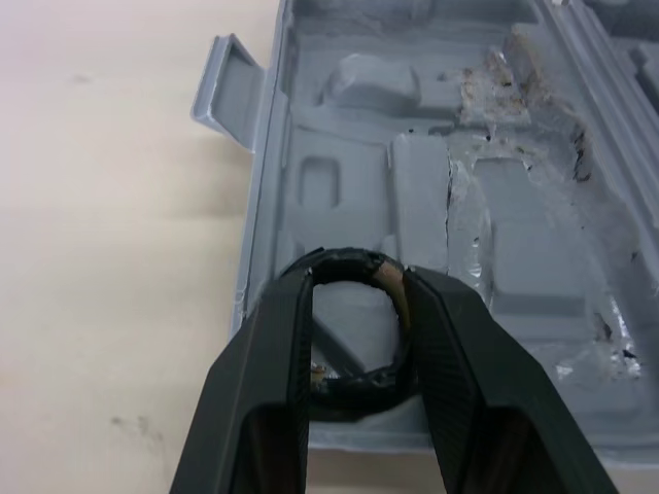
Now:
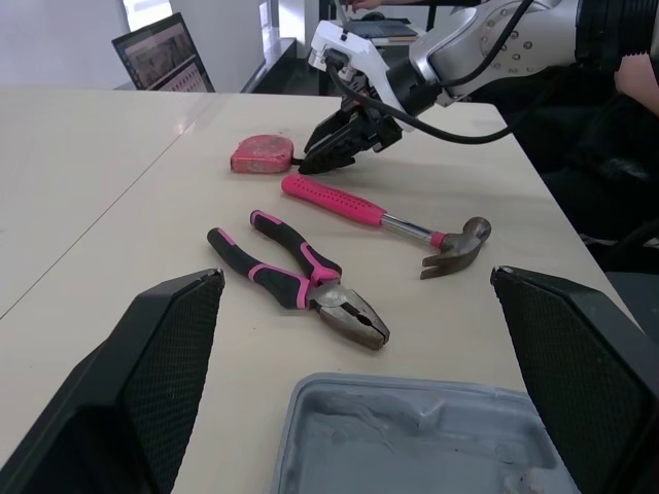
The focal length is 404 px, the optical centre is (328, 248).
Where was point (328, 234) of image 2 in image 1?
out of view
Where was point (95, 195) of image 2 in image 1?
out of view
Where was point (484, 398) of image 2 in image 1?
out of view
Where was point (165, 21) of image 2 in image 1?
out of view
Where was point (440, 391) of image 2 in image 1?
out of view
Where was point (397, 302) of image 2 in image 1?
out of view
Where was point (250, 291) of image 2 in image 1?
out of view
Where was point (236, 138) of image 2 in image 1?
out of view
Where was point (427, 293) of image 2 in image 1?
out of view
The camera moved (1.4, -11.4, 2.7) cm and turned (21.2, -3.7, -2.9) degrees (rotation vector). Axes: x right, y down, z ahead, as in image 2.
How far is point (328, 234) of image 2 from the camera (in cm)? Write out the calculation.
In image 1: out of view, so can't triangulate
Depth ~ 33.0 cm
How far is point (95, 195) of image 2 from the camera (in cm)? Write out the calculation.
In image 1: out of view, so can't triangulate
Depth ~ 37.8 cm
